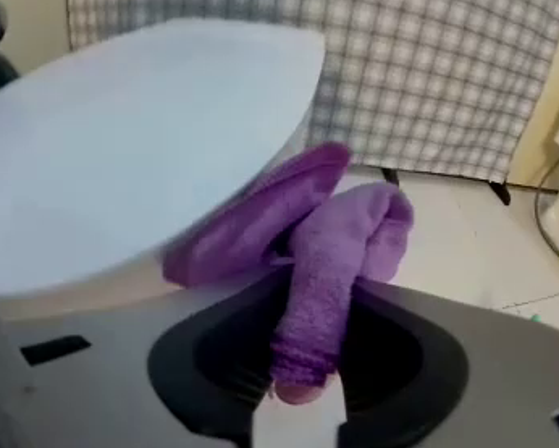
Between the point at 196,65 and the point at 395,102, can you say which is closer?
the point at 196,65

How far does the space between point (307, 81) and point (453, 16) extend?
0.671m

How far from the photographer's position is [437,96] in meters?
0.635

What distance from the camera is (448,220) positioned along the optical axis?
2.566 feet

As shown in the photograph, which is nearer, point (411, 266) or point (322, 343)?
point (322, 343)

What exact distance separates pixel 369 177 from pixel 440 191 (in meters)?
0.318

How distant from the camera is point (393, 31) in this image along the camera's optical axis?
51.4 centimetres

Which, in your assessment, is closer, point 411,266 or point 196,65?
point 196,65

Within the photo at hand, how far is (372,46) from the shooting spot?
559 millimetres

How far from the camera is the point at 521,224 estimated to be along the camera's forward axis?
76.4 cm

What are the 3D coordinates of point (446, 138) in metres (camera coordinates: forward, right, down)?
(0.741, 0.624, -0.290)

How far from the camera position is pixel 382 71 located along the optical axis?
614 mm

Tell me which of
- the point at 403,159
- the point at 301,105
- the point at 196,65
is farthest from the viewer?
the point at 403,159

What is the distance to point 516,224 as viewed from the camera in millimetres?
766

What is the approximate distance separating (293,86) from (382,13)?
0.573m

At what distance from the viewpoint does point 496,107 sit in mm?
610

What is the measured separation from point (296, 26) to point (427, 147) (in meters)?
0.646

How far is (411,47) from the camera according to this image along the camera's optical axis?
538 mm

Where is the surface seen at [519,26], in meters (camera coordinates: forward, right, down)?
(0.382, 0.778, -0.583)

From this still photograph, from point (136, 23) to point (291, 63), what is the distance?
761 mm

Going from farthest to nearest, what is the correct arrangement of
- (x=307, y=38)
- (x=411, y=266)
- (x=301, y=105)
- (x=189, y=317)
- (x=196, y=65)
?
(x=411, y=266) > (x=307, y=38) > (x=196, y=65) > (x=301, y=105) > (x=189, y=317)

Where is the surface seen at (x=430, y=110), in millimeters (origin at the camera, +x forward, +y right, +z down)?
(677, 522, -368)

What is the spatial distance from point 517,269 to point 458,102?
637mm
